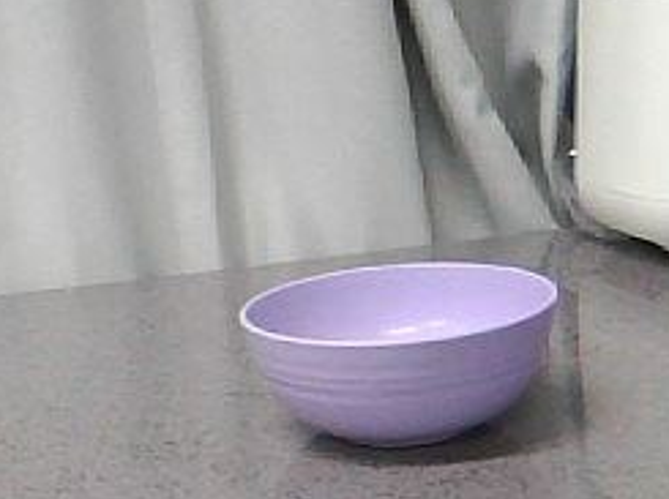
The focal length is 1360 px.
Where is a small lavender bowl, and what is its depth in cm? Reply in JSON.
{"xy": [391, 353], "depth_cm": 52.8}
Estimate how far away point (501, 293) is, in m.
0.61
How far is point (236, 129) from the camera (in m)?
0.96
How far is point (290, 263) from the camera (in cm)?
97.1
